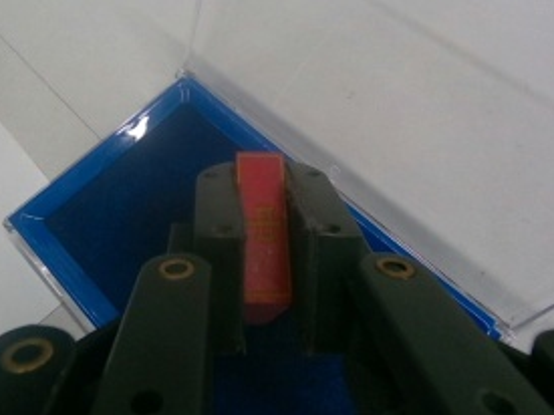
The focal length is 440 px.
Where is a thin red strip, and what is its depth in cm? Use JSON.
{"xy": [262, 236], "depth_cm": 9.3}
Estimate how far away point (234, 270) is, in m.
0.078
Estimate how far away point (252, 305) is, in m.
0.089
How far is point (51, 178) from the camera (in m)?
0.171
